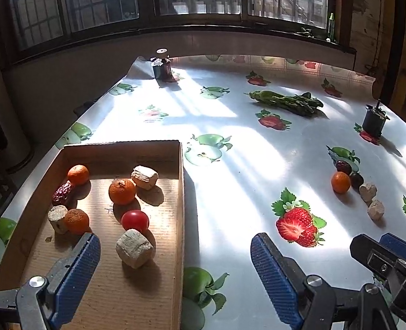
The estimated depth of the spot at pixel (124, 25) from the camera is 1217 millimeters.
Along the camera's viewing axis, the spot at pixel (106, 249) is 221 millimeters out.
The camera sees the spot at pixel (8, 195) at a depth of 1115 millimeters.
